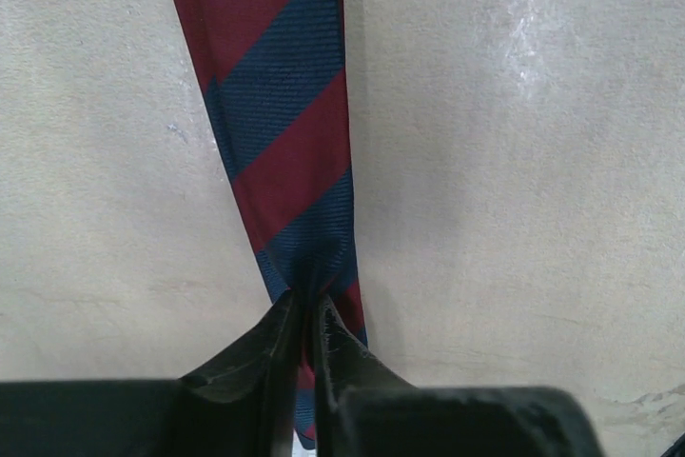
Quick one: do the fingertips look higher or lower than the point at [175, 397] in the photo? higher
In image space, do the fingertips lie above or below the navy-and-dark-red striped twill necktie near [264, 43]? below
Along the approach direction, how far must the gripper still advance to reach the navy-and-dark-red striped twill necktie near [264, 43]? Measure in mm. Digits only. 28
